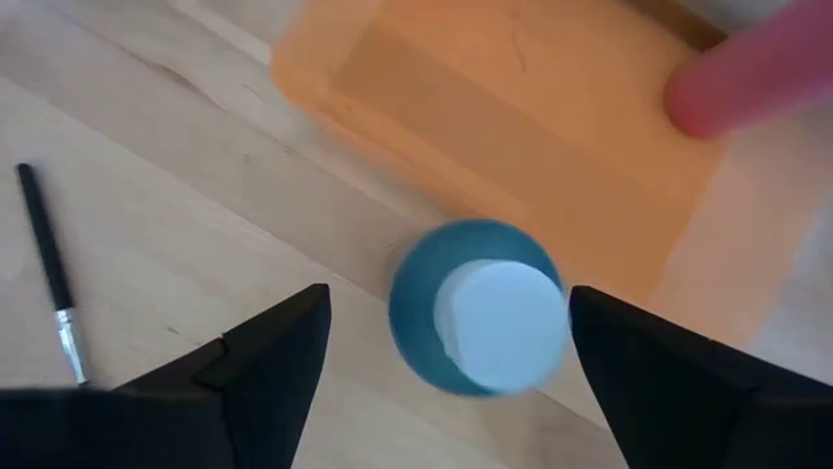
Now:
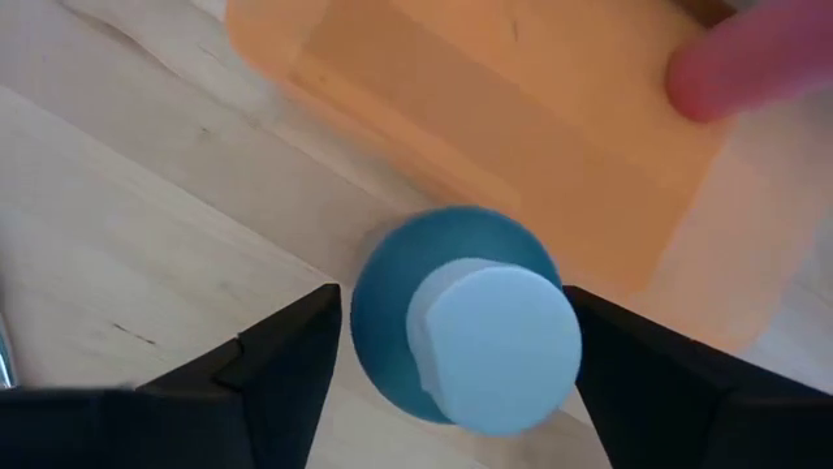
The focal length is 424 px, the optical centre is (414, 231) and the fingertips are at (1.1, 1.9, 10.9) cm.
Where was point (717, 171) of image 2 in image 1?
[718, 184]
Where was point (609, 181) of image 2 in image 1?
[614, 195]
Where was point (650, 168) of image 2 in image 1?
[652, 183]
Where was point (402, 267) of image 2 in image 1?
[425, 272]
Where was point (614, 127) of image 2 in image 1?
[617, 145]
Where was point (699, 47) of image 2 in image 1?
[694, 70]
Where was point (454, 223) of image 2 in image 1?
[468, 232]
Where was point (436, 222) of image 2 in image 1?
[452, 232]
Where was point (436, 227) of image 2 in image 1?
[452, 236]
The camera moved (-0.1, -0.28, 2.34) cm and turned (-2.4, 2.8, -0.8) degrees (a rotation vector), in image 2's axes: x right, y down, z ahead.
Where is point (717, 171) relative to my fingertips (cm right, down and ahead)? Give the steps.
In image 1: (718, 184)
Lens distortion: small
Corrected for the turn = (718, 184) rotated by (2.4, -2.8, 0.8) degrees = (690, 172)
Shift in x = 690 - 717 = -27 px
Pixels from centre = 690 - 414 = 276 px
Depth = (focal length * move right - pixels from centre * move ahead) / shift = (424 * (-0.1) - 276 * 2.34) / (-27) = (-42.4 - 645.84) / (-27) = -688.24 / (-27) = 25.5 cm
Right of the camera: about 18.5 cm
Down from the camera: about -3.6 cm
Offset = (right, down, depth) - fingertips = (18.5, -3.6, 25.5) - (1.1, 1.9, 10.9) = (17.4, -5.5, 14.6) cm
Between the fingers? no
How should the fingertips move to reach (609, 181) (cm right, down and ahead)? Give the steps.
In image 1: (614, 195)
Lens distortion: small
Corrected for the turn = (614, 195) rotated by (2.4, -2.8, 0.8) degrees = (591, 181)
Shift in x = 591 - 609 = -18 px
Pixels from centre = 591 - 414 = 177 px
Depth = (focal length * move right - pixels from centre * move ahead) / shift = (424 * (-0.1) - 177 * 2.34) / (-18) = (-42.4 - 414.18) / (-18) = -456.58 / (-18) = 25.4 cm
Right of the camera = (x - centre x) * depth / focal length = (609 - 414) * 25.4 / 424 = 11.7 cm
Down from the camera = (y - centre y) * depth / focal length = (181 - 231) * 25.4 / 424 = -3.0 cm
Offset = (right, down, depth) - fingertips = (11.7, -3.0, 25.4) - (1.1, 1.9, 10.9) = (10.6, -4.9, 14.5) cm
Between the fingers? no
